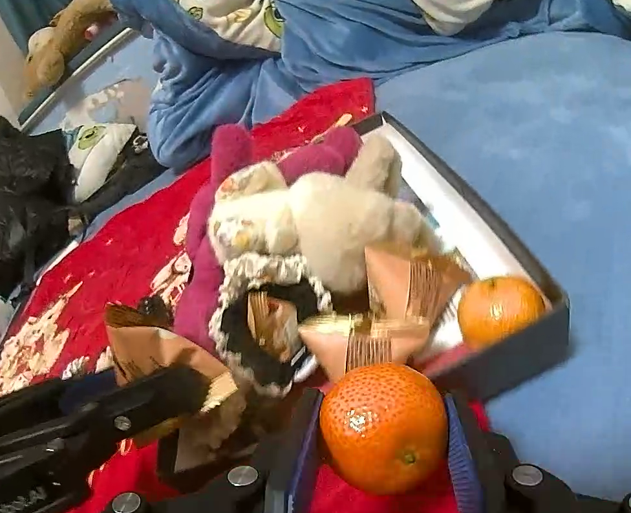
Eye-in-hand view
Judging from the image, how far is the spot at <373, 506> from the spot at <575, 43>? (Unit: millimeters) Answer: They're about 669 mm apart.
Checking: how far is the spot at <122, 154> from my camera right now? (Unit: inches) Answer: About 50.2 in from the camera.
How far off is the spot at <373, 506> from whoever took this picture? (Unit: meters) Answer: That's 0.145 m.
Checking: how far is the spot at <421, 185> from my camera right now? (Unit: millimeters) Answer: Roughly 302 mm.
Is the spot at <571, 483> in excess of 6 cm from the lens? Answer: yes
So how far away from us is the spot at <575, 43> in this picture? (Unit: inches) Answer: The camera is 18.2 in from the spot at <575, 43>.
